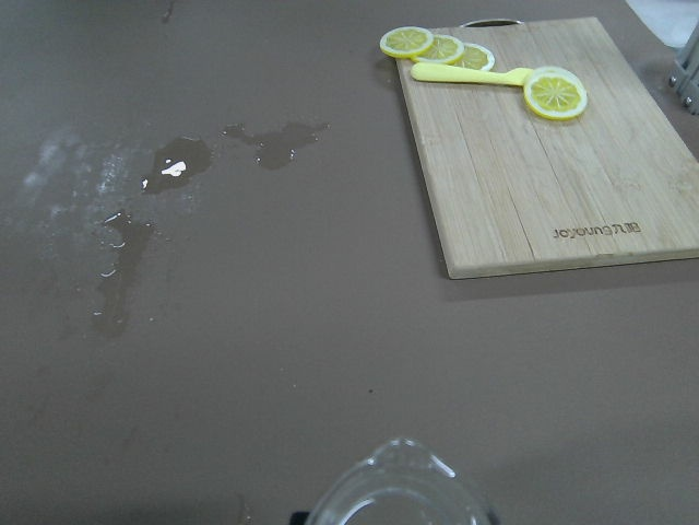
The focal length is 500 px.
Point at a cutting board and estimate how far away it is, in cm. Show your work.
Position in the image: (535, 194)
Opposite edges: (420, 156), (676, 134)
Apparent size = sqrt((676 - 420)^2 + (156 - 134)^2) = 257 px
Actual size ≈ 23.9 cm
Distance from the camera = focal length * actual size / apparent size = 500 * 23.9 / 257 = 46.5 cm
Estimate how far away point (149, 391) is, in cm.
34.8
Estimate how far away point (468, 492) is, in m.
0.306
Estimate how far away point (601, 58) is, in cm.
53.4
